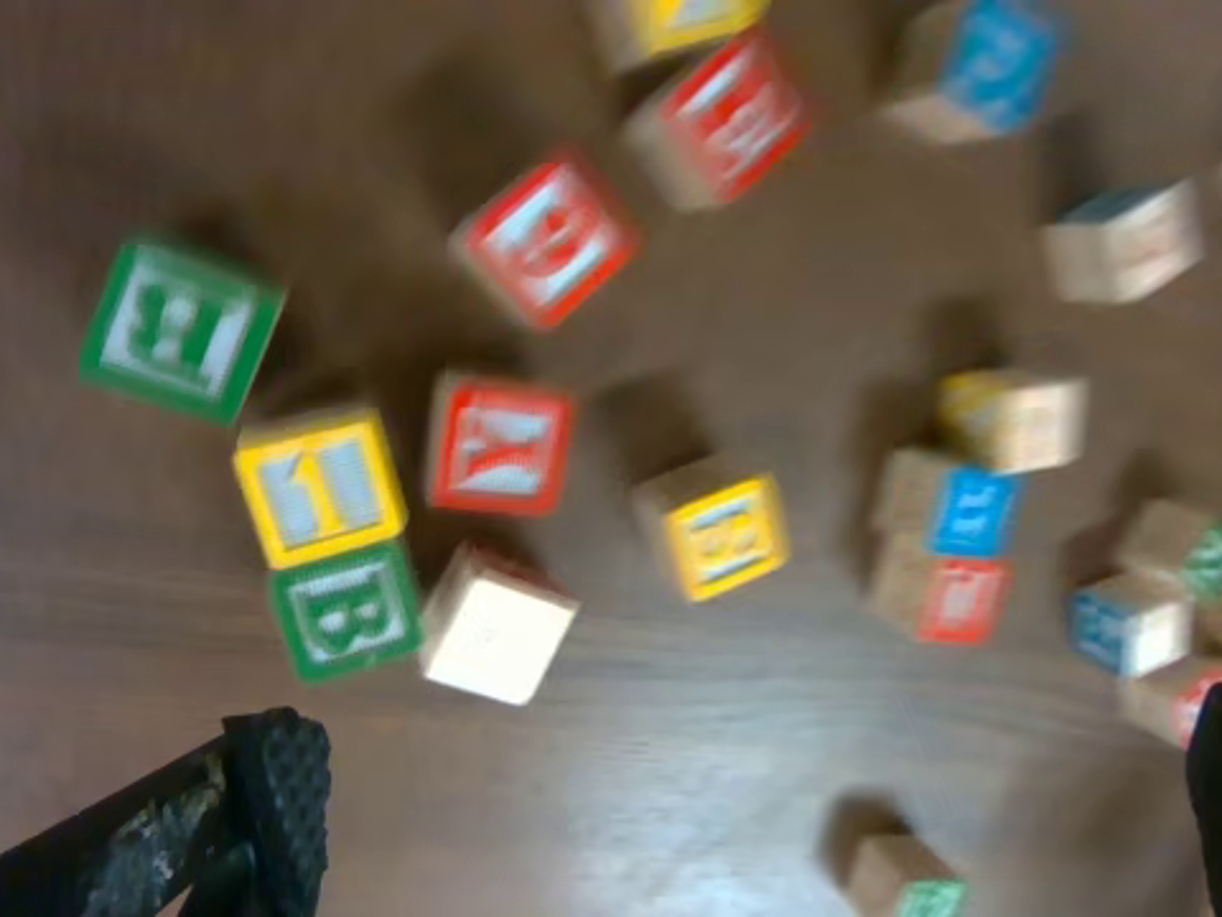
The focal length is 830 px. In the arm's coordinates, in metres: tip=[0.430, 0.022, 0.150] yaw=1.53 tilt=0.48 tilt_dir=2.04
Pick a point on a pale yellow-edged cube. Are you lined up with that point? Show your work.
Pale yellow-edged cube: at (502, 615)
Where the gripper would land: (514, 484)
Offset right in the image ≈ -0.005 m
Offset up in the image ≈ -0.035 m
Image right, in the arm's axes = (cos(yaw), sin(yaw)) = (cos(1.53), sin(1.53)) = (0.041, 0.999)
Image up, in the arm's axes = (-sin(yaw), cos(yaw)) = (-0.999, 0.041)
Move = offset right × image right + offset up × image up = -0.005 × (0.041, 0.999) + (-0.035) × (-0.999, 0.041) = (0.035, -0.006) m
Target = tip + move = (0.430, 0.022) + (0.035, -0.006) = (0.465, 0.016) m
Distance to move = √(0.035² + (-0.006)²) = 0.036 m
Lined up (within 0.02 m)? 0.036 ≥ 0.02, so no
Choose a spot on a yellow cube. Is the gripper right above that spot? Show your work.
Yellow cube: at (314, 472)
Where the gripper would land: (514, 484)
Offset right in the image ≈ -0.046 m
Offset up in the image ≈ 0.007 m
Image right, in the arm's axes = (cos(yaw), sin(yaw)) = (cos(1.53), sin(1.53)) = (0.041, 0.999)
Image up, in the arm's axes = (-sin(yaw), cos(yaw)) = (-0.999, 0.041)
Move = offset right × image right + offset up × image up = -0.046 × (0.041, 0.999) + 0.007 × (-0.999, 0.041) = (-0.009, -0.046) m
Target = tip + move = (0.430, 0.022) + (-0.009, -0.046) = (0.421, -0.024) m
Distance to move = √((-0.009)² + (-0.046)²) = 0.047 m
Lined up (within 0.02 m)? 0.047 ≥ 0.02, so no
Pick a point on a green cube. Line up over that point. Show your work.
Green cube: at (179, 334)
Where the gripper would land: (514, 484)
Offset right in the image ≈ -0.069 m
Offset up in the image ≈ 0.040 m
Image right, in the arm's axes = (cos(yaw), sin(yaw)) = (cos(1.53), sin(1.53)) = (0.041, 0.999)
Image up, in the arm's axes = (-sin(yaw), cos(yaw)) = (-0.999, 0.041)
Move = offset right × image right + offset up × image up = -0.069 × (0.041, 0.999) + 0.040 × (-0.999, 0.041) = (-0.043, -0.067) m
Target = tip + move = (0.430, 0.022) + (-0.043, -0.067) = (0.387, -0.045) m
Distance to move = √((-0.043)² + (-0.067)²) = 0.080 m
Lined up before moving (within 0.02 m)? 0.080 ≥ 0.02, so no
